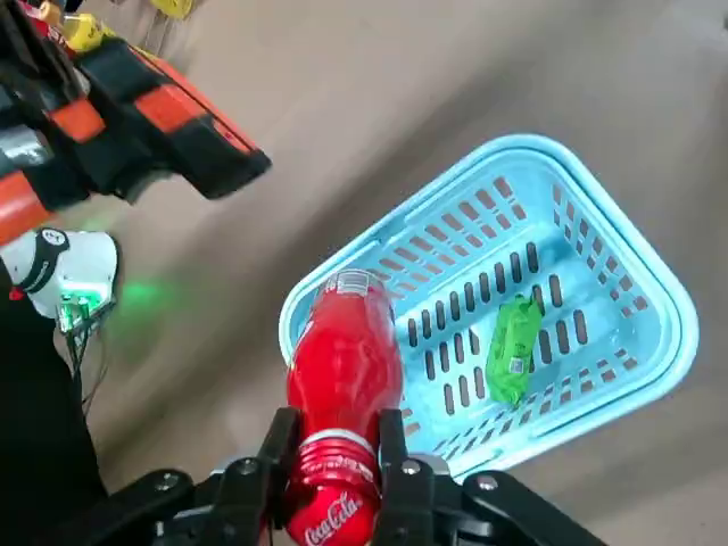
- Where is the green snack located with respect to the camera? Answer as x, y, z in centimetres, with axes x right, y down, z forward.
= (16.3, 4.6, 46.7)
